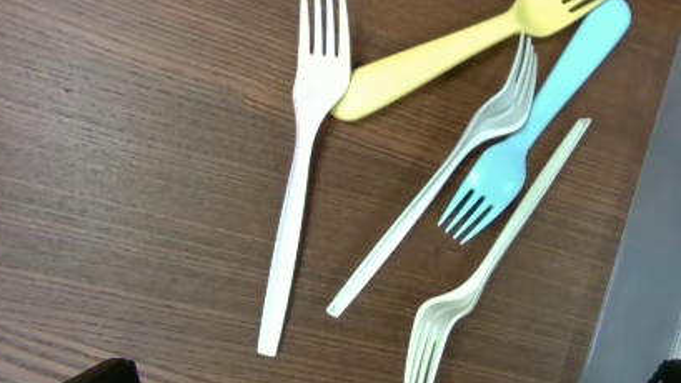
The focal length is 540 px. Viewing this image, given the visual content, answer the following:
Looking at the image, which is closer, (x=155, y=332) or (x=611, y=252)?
(x=155, y=332)

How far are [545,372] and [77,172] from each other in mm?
236

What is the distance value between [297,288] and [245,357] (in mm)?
37

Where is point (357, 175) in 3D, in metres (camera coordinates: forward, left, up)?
(0.258, -0.009, 0.007)

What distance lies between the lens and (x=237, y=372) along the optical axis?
0.804 feet

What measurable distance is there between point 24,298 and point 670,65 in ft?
1.10

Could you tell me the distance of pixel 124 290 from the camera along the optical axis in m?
0.24

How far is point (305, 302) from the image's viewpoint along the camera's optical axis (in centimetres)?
25.0

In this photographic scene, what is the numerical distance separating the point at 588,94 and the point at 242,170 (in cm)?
18.1

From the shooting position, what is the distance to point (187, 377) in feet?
0.80

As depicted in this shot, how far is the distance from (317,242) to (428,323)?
0.07m

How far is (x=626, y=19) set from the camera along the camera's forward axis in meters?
0.27

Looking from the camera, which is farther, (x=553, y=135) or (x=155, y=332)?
(x=553, y=135)

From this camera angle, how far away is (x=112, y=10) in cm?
25.7

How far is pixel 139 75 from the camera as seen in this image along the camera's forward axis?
0.26 metres

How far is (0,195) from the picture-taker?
9.65 inches

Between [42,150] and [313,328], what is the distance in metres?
0.14

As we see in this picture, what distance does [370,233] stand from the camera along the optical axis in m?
0.26

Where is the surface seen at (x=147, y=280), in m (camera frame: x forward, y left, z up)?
(0.246, 0.083, -0.039)

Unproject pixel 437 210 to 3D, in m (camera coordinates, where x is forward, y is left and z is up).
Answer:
(0.259, -0.047, -0.009)
